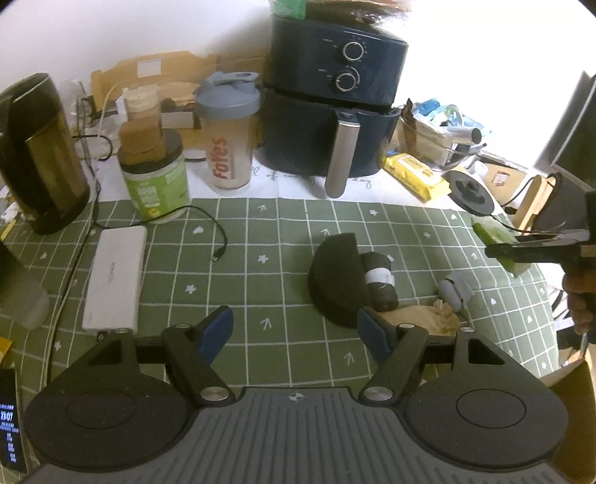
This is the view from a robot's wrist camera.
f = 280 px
Judging from the image, how far is the spot at pixel 312,399 from the tan cloth located at 428,318?
Answer: 33 cm
If you measured from the camera, how much farther would the spot at pixel 466,229 be than the spot at pixel 247,330?
Answer: 17 cm
I'd like to know the distance between the spot at pixel 95,329 and the spot at pixel 247,330.
Answer: 20 cm
What's the camera depth reading for the tan cloth located at 428,318?
Answer: 33 cm
how far apart the spot at pixel 466,229 and the spot at pixel 348,252
Answer: 32 cm
In this picture, how far from the camera is the spot at pixel 95,329?
Answer: 26 cm
Is the spot at pixel 413,363 less than 10 cm from the camera? Return a boolean.
Answer: true
